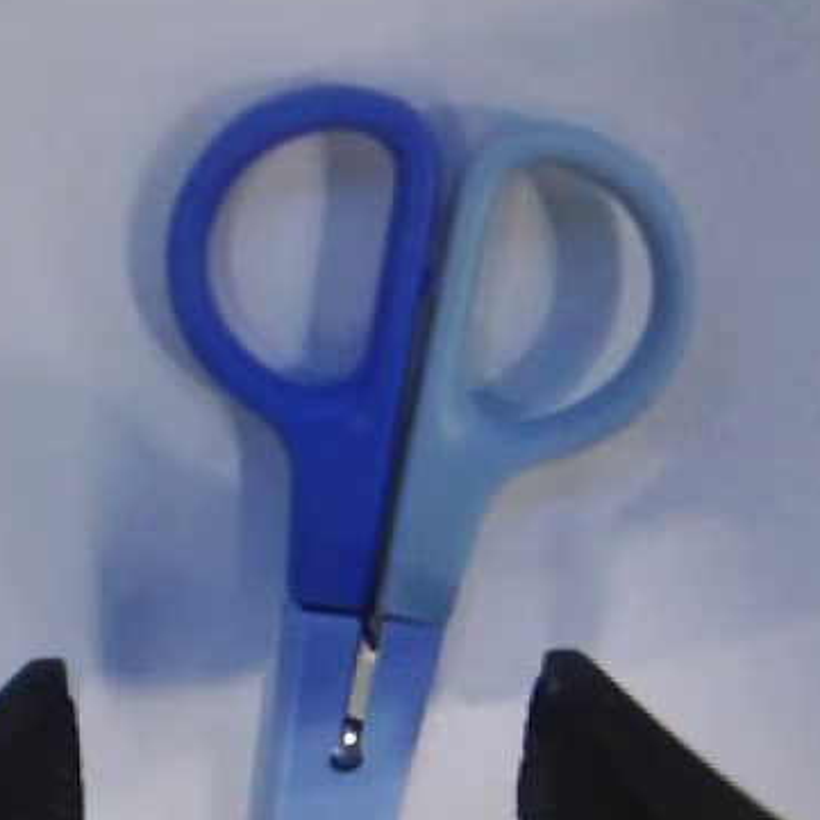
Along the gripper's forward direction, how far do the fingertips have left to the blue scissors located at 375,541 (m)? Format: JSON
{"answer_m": 0.006}
